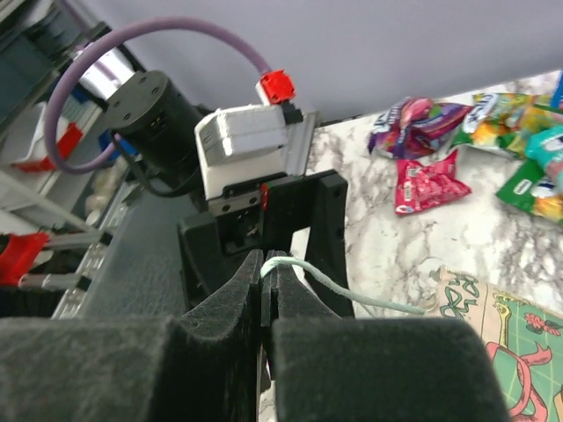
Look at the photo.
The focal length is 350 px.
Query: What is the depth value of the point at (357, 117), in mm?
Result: Approx. 687 mm
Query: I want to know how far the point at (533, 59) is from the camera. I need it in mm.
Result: Approx. 532 mm
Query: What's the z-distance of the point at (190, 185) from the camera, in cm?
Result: Approx. 27.8 cm
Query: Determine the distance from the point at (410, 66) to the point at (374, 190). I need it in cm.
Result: Approx. 23.1 cm
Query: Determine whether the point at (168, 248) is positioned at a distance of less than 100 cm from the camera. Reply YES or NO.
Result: YES
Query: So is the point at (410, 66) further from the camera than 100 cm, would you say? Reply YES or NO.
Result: NO
